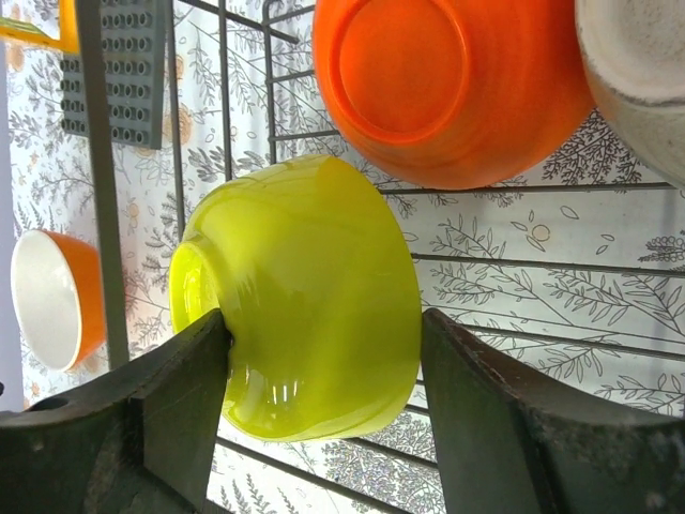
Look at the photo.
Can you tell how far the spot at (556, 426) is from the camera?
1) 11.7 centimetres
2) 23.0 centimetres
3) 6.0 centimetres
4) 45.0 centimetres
3) 6.0 centimetres
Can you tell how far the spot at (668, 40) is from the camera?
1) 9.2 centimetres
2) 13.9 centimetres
1) 9.2 centimetres
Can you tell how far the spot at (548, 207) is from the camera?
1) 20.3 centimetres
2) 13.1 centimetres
1) 20.3 centimetres
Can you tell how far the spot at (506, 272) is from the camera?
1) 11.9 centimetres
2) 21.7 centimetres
2) 21.7 centimetres
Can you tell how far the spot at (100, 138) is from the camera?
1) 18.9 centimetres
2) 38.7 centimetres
1) 18.9 centimetres
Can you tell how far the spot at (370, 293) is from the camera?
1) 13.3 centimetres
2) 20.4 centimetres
1) 13.3 centimetres
